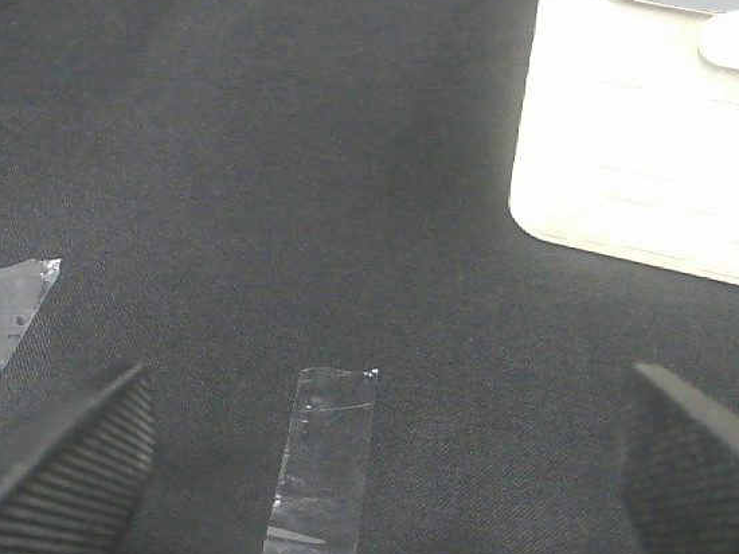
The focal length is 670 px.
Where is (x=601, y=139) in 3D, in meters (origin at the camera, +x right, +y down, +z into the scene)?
(0.111, -0.066, 0.318)

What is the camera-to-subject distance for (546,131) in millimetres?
332

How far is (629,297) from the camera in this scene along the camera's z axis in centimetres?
39.1

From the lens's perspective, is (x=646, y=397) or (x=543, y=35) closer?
(x=646, y=397)

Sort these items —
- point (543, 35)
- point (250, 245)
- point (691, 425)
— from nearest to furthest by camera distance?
1. point (691, 425)
2. point (543, 35)
3. point (250, 245)

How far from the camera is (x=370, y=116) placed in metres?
0.488

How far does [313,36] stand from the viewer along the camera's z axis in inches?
21.50

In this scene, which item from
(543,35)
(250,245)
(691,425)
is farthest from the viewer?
(250,245)

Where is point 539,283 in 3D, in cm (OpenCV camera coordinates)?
(10.1, 0.4, 39.9)

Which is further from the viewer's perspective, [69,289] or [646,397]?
[69,289]

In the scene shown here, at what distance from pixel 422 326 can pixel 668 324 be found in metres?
0.139

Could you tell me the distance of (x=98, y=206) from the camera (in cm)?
43.5

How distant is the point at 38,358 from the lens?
1.217 feet

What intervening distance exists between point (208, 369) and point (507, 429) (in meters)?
0.160

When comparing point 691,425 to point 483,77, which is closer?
point 691,425

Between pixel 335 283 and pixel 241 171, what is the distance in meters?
0.114

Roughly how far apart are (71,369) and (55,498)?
0.302 meters

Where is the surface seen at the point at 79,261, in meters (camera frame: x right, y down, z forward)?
(-0.173, -0.010, 0.409)

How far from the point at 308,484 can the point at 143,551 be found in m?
0.077

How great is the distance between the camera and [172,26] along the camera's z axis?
554 mm

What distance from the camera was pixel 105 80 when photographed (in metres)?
0.511

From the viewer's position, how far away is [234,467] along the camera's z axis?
0.335 meters

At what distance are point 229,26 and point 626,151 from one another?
1.207 feet
